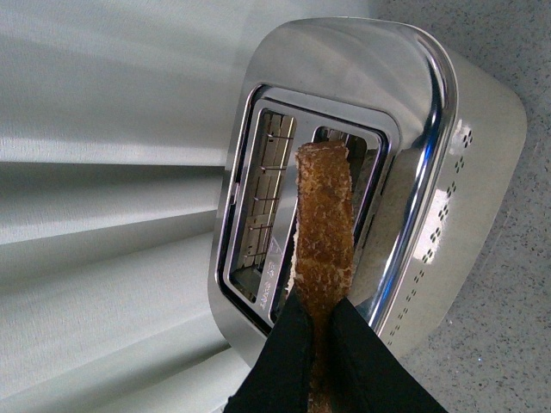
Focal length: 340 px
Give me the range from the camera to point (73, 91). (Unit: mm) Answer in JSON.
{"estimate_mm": 260}

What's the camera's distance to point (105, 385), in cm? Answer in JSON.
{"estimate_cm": 39.0}

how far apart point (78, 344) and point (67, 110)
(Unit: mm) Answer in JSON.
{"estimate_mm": 192}

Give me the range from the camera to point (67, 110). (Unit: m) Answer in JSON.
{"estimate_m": 0.254}

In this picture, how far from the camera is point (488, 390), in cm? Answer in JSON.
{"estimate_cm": 31.2}

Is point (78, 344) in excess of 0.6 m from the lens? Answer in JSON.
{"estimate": false}

